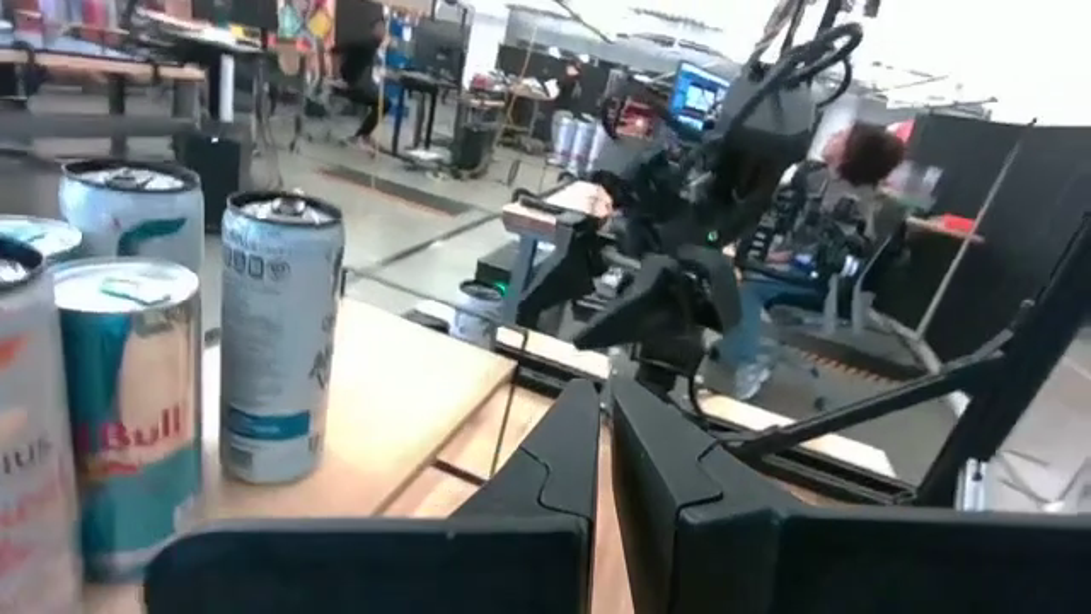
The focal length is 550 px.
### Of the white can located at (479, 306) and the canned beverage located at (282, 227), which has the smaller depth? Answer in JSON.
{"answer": "canned beverage"}

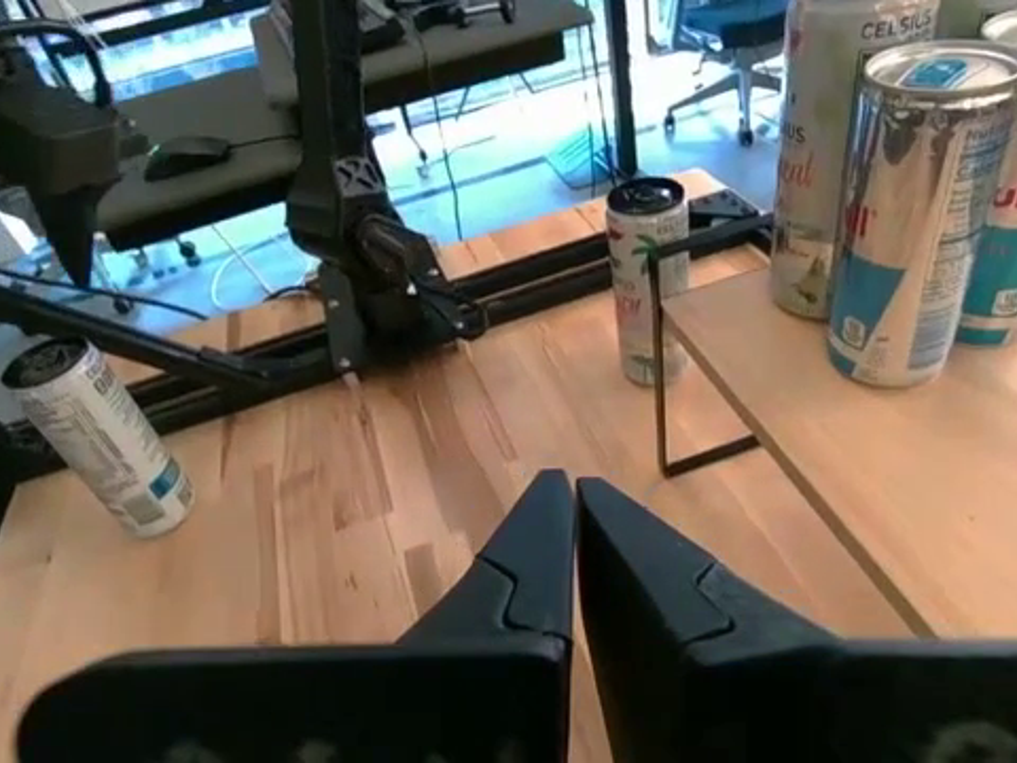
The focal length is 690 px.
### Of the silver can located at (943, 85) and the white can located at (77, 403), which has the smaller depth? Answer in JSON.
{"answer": "silver can"}

